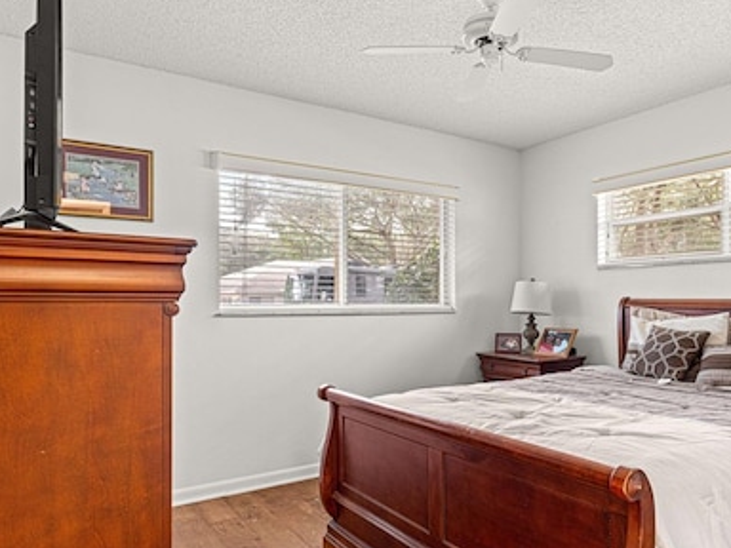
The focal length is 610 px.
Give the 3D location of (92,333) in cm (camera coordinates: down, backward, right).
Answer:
(13, -134, -56)

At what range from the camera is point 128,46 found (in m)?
3.38

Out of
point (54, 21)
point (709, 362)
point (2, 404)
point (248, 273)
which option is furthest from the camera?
point (248, 273)

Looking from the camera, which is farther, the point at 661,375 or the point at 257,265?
the point at 257,265

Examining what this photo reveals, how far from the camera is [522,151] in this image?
515 centimetres

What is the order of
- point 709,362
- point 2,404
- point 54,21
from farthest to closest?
point 709,362 > point 54,21 > point 2,404

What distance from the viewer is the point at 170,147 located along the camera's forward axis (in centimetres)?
374

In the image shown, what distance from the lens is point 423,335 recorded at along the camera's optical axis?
4599 mm

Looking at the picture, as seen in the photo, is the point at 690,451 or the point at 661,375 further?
the point at 661,375

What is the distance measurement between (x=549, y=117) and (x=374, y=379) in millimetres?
2239

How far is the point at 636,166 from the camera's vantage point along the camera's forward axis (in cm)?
406

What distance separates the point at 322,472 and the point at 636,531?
1.71 m

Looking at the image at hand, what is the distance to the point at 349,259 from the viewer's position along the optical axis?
4387 mm

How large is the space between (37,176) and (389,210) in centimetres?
318

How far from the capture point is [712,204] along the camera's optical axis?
3.62 meters

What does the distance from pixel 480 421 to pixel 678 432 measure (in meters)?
0.69

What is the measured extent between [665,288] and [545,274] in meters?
1.12

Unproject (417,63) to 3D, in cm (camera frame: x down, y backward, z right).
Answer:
(-116, -343, 30)

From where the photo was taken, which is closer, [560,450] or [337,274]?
[560,450]

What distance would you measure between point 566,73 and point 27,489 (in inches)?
127

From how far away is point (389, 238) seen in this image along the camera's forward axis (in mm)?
4558

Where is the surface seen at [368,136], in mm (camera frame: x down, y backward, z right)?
(-974, -4417, 41)

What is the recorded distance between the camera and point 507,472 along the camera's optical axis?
6.10ft
